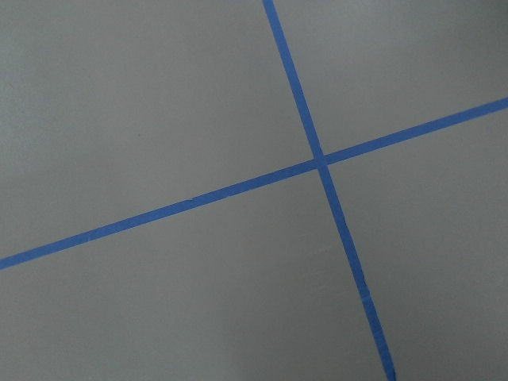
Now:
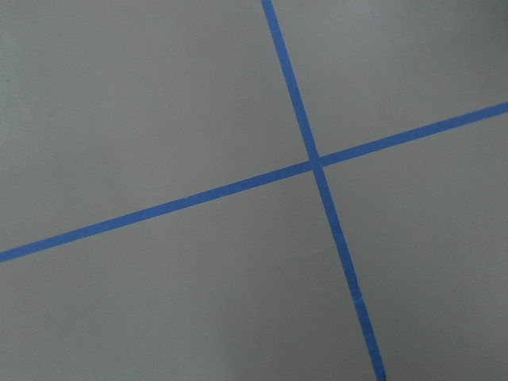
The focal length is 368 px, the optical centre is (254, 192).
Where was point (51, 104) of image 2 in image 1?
[55, 108]
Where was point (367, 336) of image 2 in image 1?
[375, 334]
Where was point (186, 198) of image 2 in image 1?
[191, 199]
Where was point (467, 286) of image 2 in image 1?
[476, 281]
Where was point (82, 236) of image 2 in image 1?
[88, 239]
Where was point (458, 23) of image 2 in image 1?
[460, 18]
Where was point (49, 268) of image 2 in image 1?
[56, 272]
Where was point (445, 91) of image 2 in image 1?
[449, 87]
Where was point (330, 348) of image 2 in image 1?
[339, 347]
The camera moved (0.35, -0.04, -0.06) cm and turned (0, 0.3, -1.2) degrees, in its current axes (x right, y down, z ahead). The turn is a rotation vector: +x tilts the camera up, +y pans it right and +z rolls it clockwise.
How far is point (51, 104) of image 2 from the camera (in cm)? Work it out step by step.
Match in image 1: (55, 108)
Lens distortion: small
Corrected for the turn = (55, 108) rotated by (0, -0.3, 1.2) degrees = (54, 104)
Shift in x = 54 - 51 = 3 px, too small to triangulate
Estimated depth: about 38.1 cm
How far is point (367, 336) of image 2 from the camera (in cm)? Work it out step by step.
Match in image 1: (375, 334)
Lens distortion: small
Corrected for the turn = (375, 334) rotated by (0, -0.3, 1.2) degrees = (370, 336)
Shift in x = 370 - 367 = 3 px, too small to triangulate
Estimated depth: about 35.3 cm
